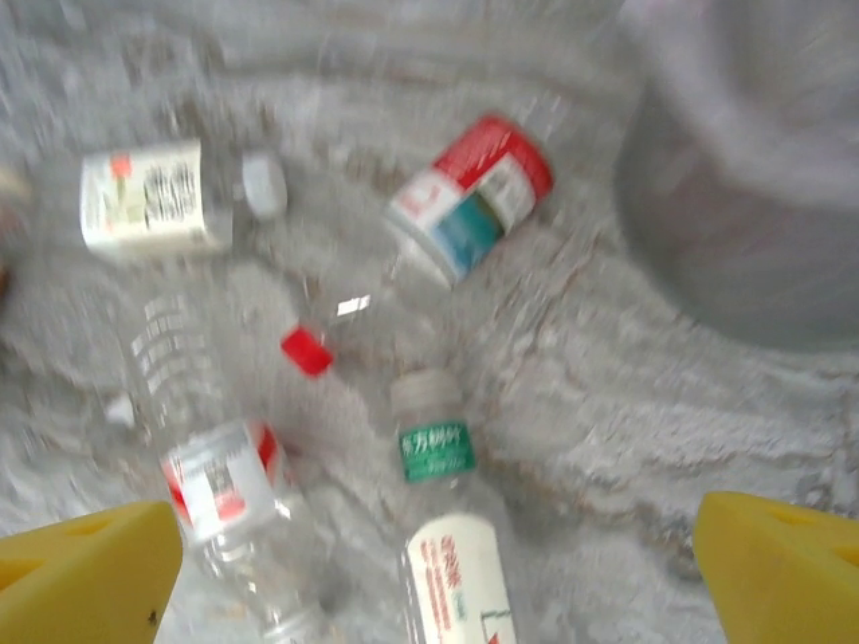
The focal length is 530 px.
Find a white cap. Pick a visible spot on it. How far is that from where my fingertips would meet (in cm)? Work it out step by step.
Where the fingertips would meet: pixel (437, 521), depth ≈ 9.3 cm
White cap: pixel (263, 181), depth ≈ 33.9 cm
Forward = object depth − fingertip depth = 33.9 − 9.3 = 24.6 cm
Right of the fingertips ≈ -11.0 cm
Down from the fingertips ≈ -12.7 cm
Total distance = √(forward² + right² + down²) = √(24.6² + (-11.0)² + (-12.7)²) = 29.8 cm
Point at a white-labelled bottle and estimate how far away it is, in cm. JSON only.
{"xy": [466, 597], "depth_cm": 24.0}
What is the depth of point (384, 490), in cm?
31.9
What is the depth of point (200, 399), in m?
0.284
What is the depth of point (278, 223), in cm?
37.6
